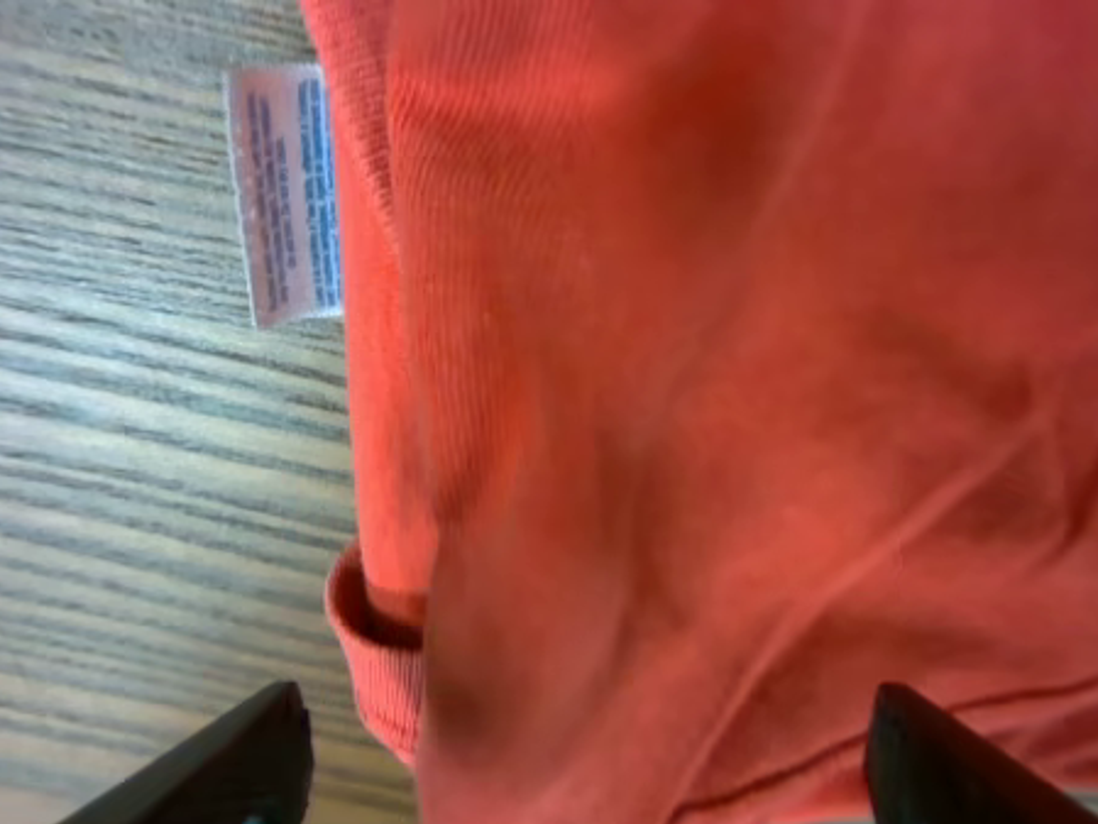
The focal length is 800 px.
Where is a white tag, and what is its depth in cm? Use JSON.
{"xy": [277, 96], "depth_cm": 9.8}
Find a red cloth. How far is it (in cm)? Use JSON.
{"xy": [864, 331], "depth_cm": 11.6}
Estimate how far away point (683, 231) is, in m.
0.107
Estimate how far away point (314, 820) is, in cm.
18.4
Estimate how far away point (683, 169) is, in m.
0.103
